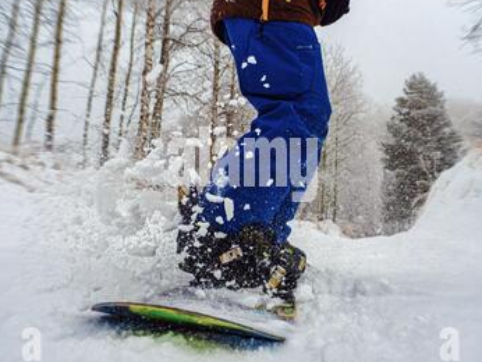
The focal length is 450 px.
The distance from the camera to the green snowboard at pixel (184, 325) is 4 ft.
